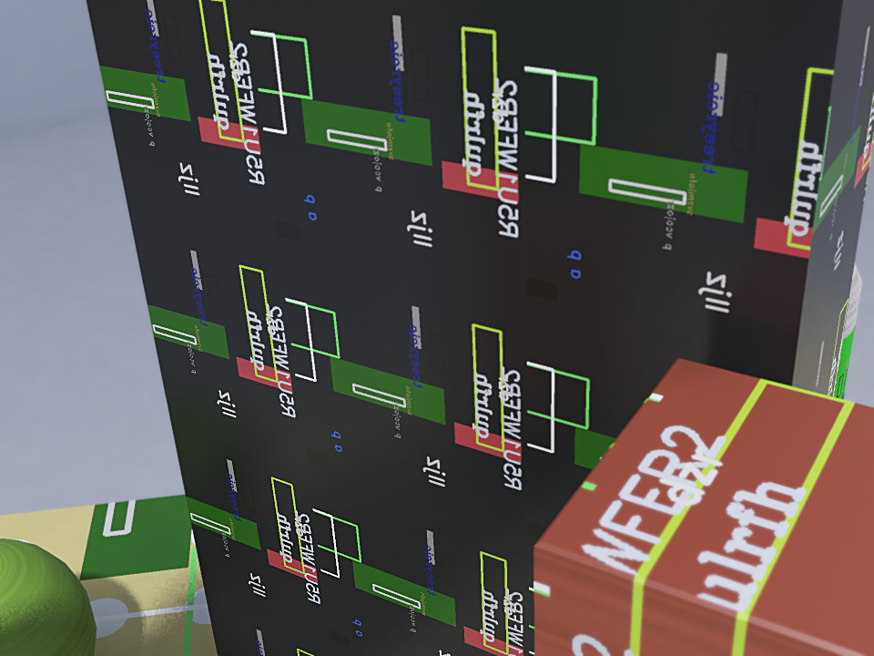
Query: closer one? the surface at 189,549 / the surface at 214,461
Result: Measured from the camera, the closer of the surface at 189,549 and the surface at 214,461 is the surface at 214,461.
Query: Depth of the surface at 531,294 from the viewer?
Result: The surface at 531,294 appears at a camera distance of 11.0 inches.
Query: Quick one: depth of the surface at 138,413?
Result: The distance from the camera to the surface at 138,413 is 81.2 inches.
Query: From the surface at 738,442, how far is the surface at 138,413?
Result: Between the surface at 738,442 and the surface at 138,413, the distance is 76.2 inches.
